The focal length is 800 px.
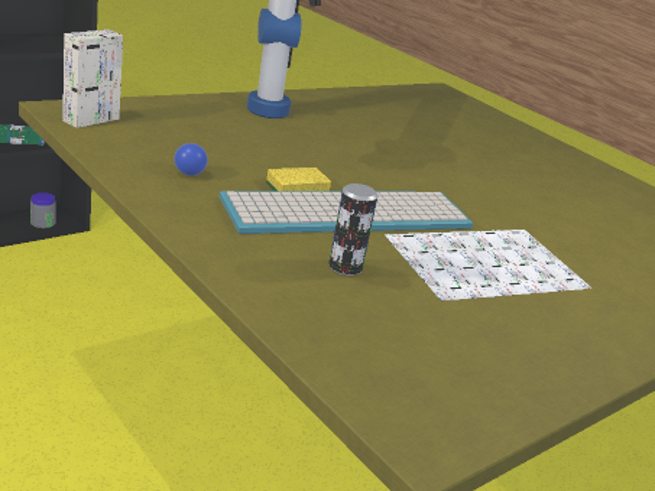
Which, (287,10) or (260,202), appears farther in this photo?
(287,10)

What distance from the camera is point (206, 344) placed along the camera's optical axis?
7.178 ft

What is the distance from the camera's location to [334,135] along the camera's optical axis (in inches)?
68.98

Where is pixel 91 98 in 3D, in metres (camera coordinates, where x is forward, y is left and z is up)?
(1.543, 0.439, 0.276)

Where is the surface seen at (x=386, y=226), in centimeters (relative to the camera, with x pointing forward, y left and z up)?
(136.5, -10.3, 3.3)

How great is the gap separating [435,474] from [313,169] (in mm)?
751

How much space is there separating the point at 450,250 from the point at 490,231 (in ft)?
0.443

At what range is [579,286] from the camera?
1.302 meters

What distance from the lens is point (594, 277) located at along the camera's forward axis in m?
1.340

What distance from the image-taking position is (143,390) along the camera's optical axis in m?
1.986

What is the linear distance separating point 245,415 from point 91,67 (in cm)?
89.6

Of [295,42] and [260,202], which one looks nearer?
[260,202]

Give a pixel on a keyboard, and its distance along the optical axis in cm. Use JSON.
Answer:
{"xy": [324, 205], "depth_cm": 138.1}

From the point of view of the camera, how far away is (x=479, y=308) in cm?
118.8

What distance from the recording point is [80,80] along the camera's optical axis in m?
1.504

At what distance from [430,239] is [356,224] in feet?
0.806

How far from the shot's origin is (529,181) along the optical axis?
1705 millimetres
